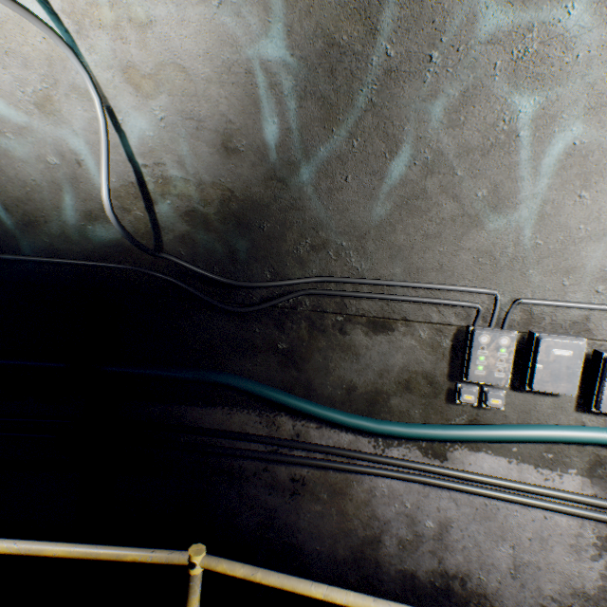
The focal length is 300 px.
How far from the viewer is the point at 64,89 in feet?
5.73

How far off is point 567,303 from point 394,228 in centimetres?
123

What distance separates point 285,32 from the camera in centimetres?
147

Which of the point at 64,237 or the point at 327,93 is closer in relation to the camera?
the point at 327,93

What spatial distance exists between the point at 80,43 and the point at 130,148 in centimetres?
52

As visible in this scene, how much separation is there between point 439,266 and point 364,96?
119cm

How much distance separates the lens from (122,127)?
1880 millimetres

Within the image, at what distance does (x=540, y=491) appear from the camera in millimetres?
2125

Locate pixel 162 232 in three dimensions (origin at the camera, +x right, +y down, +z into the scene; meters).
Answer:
(-1.06, -0.53, 2.29)

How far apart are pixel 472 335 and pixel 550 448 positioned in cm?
102

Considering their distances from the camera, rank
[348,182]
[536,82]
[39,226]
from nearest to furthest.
1. [536,82]
2. [348,182]
3. [39,226]

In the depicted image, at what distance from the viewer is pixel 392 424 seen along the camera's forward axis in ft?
7.55

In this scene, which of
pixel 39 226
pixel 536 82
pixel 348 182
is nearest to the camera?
pixel 536 82

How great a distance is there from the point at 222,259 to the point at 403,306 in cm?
144

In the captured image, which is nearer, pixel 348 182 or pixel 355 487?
pixel 348 182

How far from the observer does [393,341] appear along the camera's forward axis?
2381 millimetres

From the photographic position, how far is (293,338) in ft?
8.29

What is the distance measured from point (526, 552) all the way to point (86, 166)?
4.15 meters

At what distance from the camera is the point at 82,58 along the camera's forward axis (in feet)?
5.32

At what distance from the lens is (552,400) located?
218cm

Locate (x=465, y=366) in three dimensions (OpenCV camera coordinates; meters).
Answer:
(1.17, 0.46, 2.20)

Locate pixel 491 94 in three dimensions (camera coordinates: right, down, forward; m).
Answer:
(0.95, -1.05, 1.53)

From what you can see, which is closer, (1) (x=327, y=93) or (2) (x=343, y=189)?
(1) (x=327, y=93)
